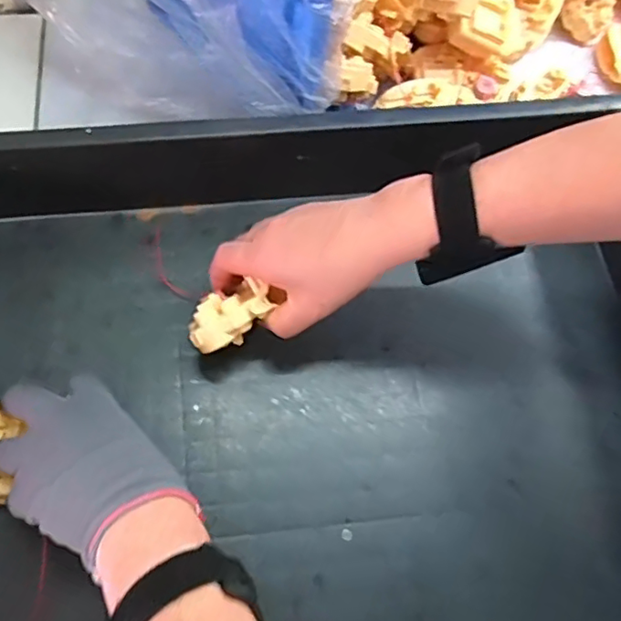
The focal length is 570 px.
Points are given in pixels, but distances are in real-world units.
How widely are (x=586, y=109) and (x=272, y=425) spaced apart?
35.8 centimetres

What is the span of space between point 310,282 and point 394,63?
0.876 feet

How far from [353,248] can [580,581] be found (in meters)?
0.295

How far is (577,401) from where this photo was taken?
0.482 meters

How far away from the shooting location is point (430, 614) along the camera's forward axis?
404mm

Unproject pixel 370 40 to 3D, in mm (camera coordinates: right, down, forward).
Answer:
(47, -230, 496)

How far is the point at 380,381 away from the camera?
1.534ft

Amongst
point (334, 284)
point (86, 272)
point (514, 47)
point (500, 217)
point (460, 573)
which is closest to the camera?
point (500, 217)

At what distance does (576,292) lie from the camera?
19.83 inches

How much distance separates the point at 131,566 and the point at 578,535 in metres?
0.339

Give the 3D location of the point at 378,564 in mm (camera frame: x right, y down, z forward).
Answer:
(46, 183, 414)

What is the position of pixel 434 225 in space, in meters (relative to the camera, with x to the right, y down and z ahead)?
(0.069, -0.049, 0.340)

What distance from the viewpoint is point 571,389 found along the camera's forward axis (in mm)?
485

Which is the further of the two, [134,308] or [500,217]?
[134,308]

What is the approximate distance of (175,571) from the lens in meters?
0.249

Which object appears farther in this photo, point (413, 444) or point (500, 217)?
point (413, 444)

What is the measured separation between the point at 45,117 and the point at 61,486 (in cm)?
40.3

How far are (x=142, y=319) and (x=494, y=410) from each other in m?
0.294

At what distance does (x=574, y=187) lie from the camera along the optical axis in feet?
1.034

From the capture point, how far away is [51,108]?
547 mm

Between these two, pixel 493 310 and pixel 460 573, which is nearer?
pixel 460 573

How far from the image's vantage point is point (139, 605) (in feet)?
0.789

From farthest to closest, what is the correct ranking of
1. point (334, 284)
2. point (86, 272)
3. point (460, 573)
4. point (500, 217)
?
point (86, 272) > point (460, 573) > point (334, 284) > point (500, 217)
